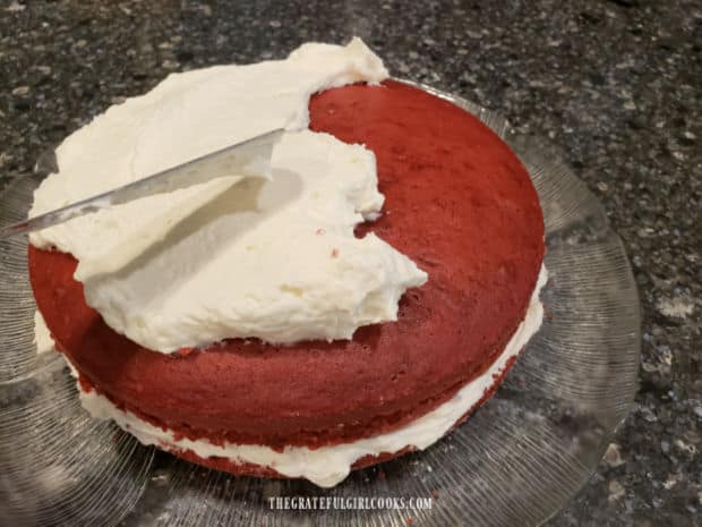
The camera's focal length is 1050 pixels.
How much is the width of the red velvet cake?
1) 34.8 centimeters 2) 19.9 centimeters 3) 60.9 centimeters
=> 2
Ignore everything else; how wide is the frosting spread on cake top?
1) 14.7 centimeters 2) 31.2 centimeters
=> 1
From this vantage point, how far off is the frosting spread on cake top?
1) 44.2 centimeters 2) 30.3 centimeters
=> 1
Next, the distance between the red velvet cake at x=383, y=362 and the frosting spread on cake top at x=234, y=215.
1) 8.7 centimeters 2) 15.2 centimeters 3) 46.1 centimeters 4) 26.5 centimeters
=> 1
